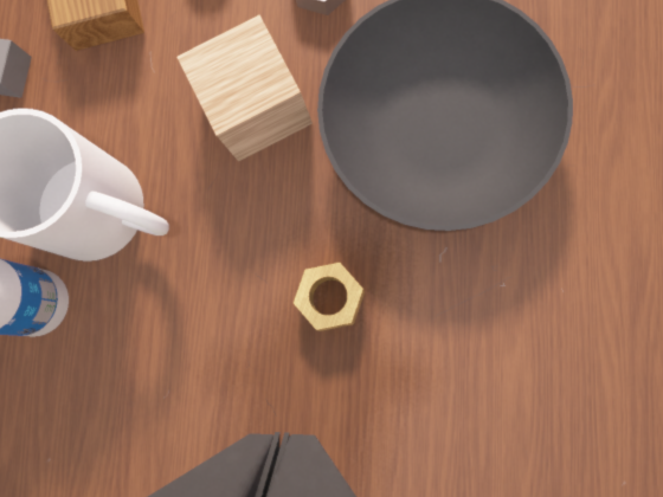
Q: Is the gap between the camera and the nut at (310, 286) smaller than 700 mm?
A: Yes
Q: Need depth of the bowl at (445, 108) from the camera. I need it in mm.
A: 471 mm
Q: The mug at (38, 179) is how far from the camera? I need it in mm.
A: 480 mm
